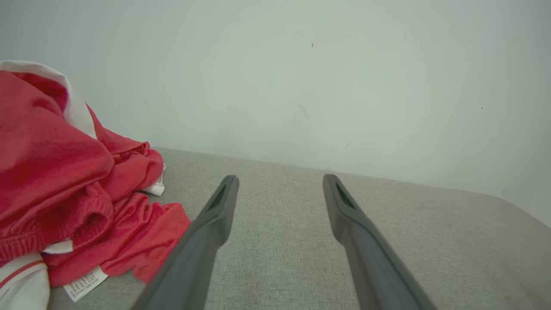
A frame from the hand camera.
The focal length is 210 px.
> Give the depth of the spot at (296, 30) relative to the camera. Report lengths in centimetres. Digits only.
50.1
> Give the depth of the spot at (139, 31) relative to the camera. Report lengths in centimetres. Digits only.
48.1
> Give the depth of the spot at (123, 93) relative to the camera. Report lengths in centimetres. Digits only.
54.3
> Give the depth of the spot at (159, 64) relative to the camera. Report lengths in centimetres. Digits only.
51.7
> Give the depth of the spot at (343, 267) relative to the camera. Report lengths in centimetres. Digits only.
22.9
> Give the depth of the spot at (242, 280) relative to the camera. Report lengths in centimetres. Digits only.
19.8
